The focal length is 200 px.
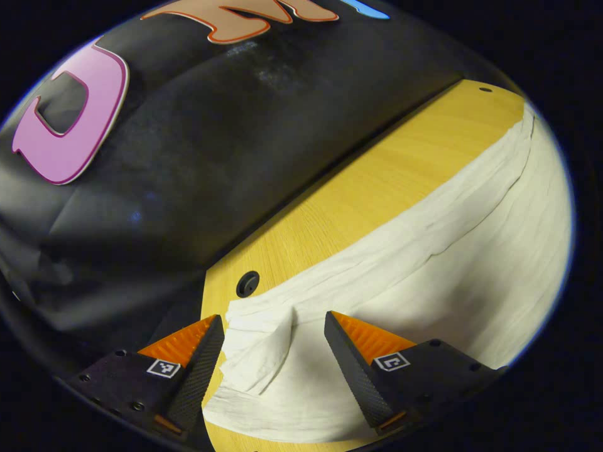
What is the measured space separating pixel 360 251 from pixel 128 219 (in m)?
0.434

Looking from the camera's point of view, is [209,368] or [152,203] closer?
[209,368]

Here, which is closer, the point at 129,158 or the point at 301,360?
the point at 301,360

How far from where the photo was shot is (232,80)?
0.770ft

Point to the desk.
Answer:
[347,188]

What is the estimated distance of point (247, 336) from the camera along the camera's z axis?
227 millimetres

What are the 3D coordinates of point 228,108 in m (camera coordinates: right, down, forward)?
(-0.112, -0.225, 0.267)

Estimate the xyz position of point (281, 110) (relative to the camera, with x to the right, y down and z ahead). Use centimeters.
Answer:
(-2.7, -22.6, 29.2)

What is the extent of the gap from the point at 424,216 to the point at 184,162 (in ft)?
1.263

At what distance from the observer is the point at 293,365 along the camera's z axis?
172 millimetres

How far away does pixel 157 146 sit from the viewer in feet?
0.850

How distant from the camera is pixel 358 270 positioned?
0.223m

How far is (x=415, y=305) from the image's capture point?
15.5cm

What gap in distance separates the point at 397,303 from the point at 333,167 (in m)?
0.327

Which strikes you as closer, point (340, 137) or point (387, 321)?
point (387, 321)

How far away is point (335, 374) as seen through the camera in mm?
143

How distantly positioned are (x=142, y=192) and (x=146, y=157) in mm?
80

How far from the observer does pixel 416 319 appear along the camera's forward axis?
0.476 feet
